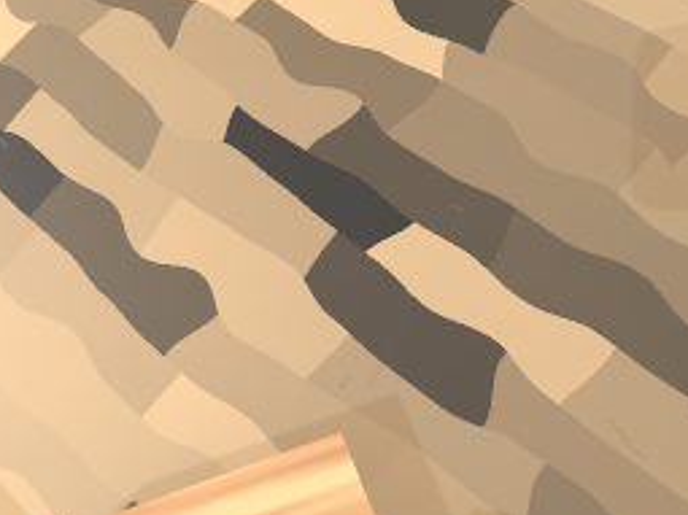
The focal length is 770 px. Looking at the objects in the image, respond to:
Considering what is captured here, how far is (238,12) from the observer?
0.19m

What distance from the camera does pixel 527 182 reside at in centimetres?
17.5

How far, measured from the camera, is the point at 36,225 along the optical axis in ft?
0.55

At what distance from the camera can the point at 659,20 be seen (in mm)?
189

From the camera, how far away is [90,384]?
0.512 feet

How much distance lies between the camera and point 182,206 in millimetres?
169

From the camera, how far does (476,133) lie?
0.18m

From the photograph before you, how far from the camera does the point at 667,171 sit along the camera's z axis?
0.581 feet
